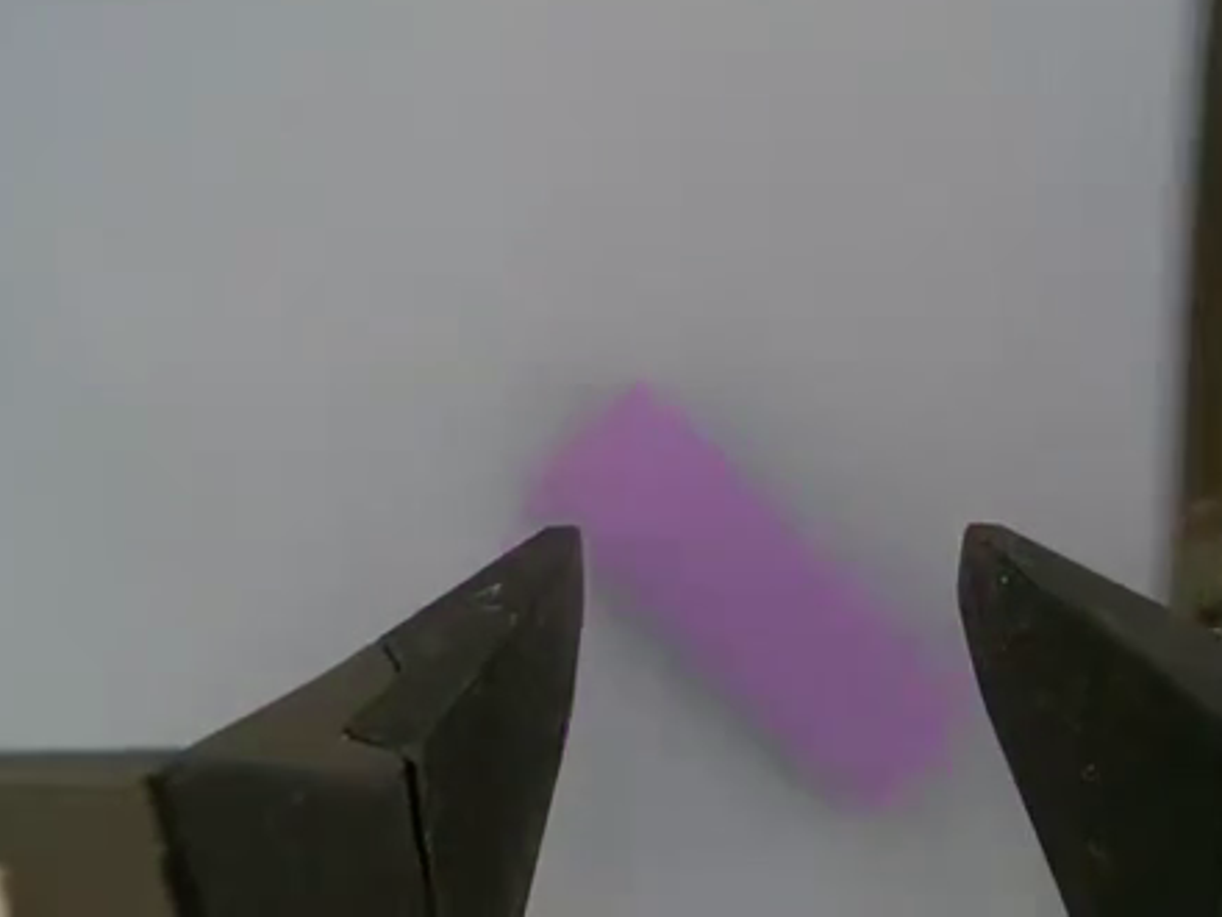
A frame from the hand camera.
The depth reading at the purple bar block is 145 millimetres.
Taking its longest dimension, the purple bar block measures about 77 millimetres.
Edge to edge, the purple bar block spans 27 millimetres.
